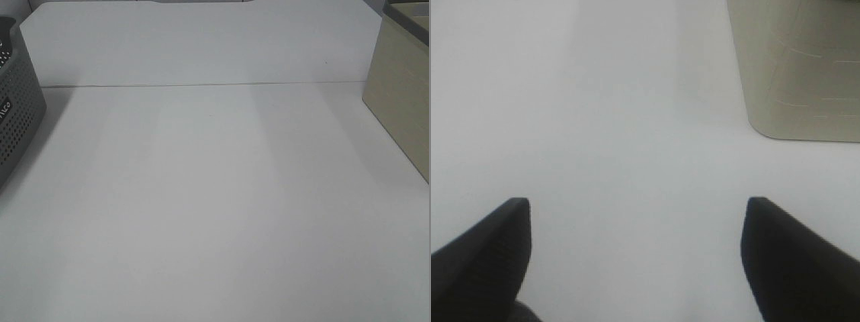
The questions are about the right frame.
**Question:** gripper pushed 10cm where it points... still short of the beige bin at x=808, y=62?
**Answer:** yes

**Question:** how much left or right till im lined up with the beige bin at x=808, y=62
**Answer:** right by 6.2in

